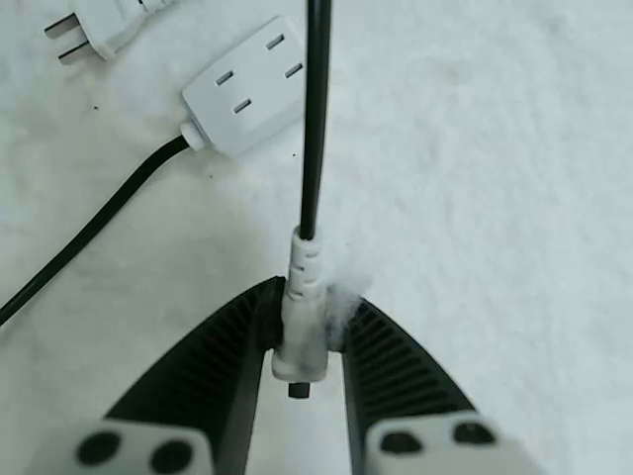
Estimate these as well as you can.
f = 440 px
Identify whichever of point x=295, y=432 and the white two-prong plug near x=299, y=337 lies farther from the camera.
Point x=295, y=432
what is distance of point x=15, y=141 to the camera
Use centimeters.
~18.5cm
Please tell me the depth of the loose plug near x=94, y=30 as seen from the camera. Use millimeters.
~177mm
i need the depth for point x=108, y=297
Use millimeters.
~181mm
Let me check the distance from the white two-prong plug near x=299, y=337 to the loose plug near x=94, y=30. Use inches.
~5.8in
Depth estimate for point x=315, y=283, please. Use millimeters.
~118mm
